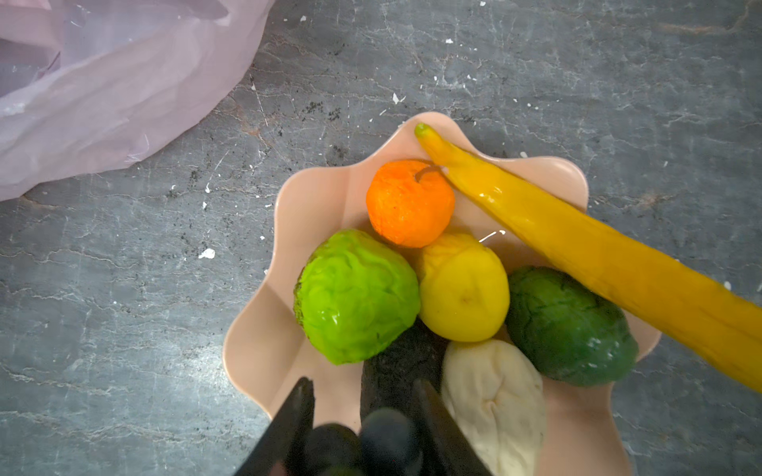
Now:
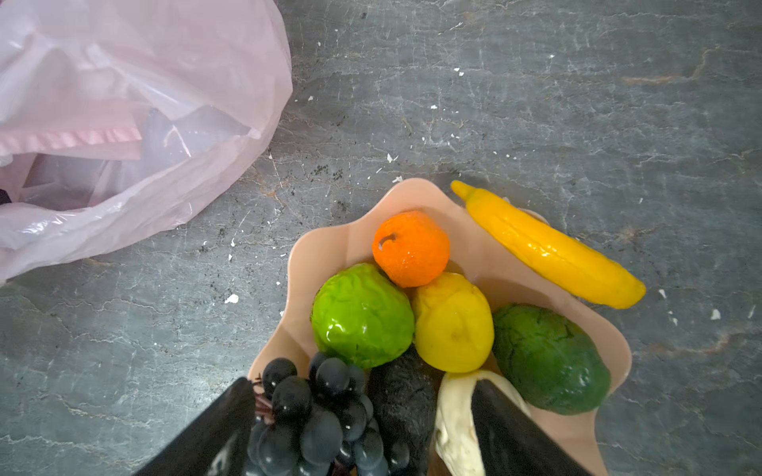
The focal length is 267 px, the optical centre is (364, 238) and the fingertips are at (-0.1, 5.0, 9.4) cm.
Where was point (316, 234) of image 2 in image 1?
[311, 175]
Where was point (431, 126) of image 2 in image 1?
[445, 64]
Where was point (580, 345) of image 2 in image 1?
[610, 316]
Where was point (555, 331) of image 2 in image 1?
[581, 299]
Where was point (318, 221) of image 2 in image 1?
[309, 169]
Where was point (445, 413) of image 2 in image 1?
[451, 388]
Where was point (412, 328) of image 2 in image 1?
[416, 294]
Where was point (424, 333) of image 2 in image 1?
[429, 296]
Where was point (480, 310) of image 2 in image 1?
[494, 270]
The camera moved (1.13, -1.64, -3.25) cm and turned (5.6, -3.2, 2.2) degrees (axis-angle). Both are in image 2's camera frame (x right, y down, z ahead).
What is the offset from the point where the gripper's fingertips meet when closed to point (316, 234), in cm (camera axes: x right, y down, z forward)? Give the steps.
In image 1: (311, 175)
Lens distortion: small, but non-square pixels can throw off triangulation
Depth by eye ≈ 20.1 cm
Right of the camera = (x − centre x) × depth / focal length = (316 − 364) × 20.1 / 267 = -3.6 cm
Down from the camera = (y − centre y) × depth / focal length = (234 − 238) × 20.1 / 267 = -0.3 cm
Offset = (right, down, depth) − fingertips = (-3.6, -0.3, 20.1) − (-0.1, 5.0, 9.4) = (-3.5, -5.3, 10.7) cm
Between the fingers? no
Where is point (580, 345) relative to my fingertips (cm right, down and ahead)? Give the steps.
In image 1: (610, 316)
Lens distortion: small
Corrected for the turn = (610, 316) rotated by (-5.6, 3.2, -2.2) degrees = (652, 340)
Parallax in x = 652 − 580 = 72 px
Pixels from centre = 652 − 364 = 288 px
Depth = (focal length × move right − pixels from centre × move ahead) / parallax = (267 × 1.13 − 288 × (-3.25)) / 72 = (301.71 − (-936)) / 72 = 1237.71 / 72 = 17.2 cm
Right of the camera ≈ 14.0 cm
Down from the camera ≈ 6.4 cm
Offset = (right, down, depth) − fingertips = (14.0, 6.4, 17.2) − (-0.1, 5.0, 9.4) = (14.1, 1.4, 7.8) cm
Between the fingers? no
